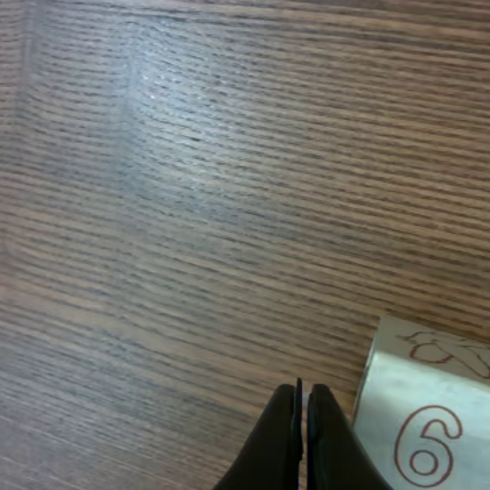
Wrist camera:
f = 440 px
- how far to the cube at 441,403 from the fingertips
Measure in cm.
- 2.9 cm
